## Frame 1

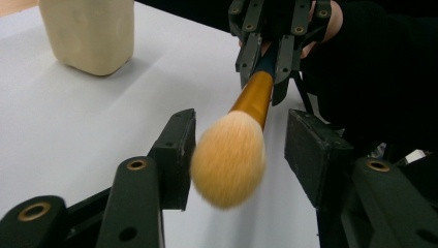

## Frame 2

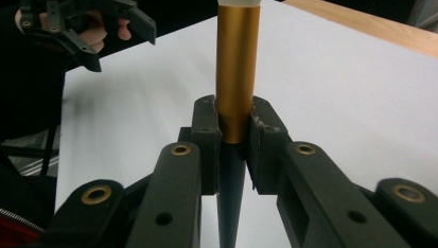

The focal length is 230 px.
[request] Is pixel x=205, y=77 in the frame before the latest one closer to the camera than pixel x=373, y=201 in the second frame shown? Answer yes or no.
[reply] no
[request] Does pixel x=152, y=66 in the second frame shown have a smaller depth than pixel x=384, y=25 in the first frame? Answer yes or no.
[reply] no
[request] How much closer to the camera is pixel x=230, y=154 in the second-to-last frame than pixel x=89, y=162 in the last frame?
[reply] 220 mm
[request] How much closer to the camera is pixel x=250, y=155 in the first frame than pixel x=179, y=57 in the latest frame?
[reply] 361 mm
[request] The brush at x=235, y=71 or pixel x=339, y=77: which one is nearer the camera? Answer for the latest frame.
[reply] the brush at x=235, y=71
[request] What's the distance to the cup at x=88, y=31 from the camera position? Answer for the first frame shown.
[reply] 250 mm
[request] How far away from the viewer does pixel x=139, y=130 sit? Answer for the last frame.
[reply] 309 mm
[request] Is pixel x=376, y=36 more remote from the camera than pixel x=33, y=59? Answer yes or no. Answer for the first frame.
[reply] no
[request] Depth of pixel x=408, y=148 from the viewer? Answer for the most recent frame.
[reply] 222 mm
